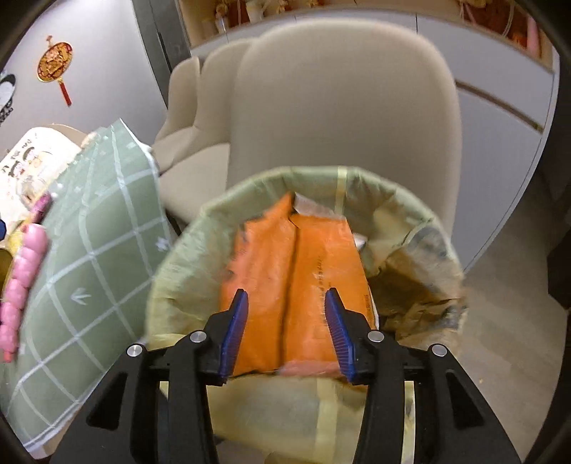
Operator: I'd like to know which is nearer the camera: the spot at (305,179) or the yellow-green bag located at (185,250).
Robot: The yellow-green bag located at (185,250)
